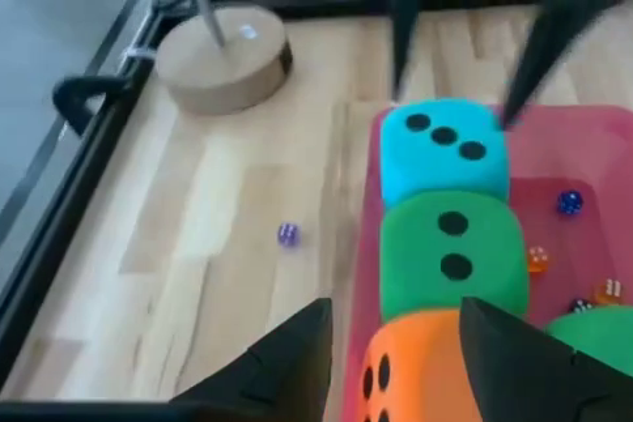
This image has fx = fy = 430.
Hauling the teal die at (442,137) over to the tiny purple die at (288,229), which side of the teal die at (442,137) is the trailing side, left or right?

right

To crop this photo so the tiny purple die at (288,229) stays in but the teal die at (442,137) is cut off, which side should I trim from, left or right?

right

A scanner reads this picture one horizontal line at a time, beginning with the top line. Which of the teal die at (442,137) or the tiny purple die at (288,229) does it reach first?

the teal die

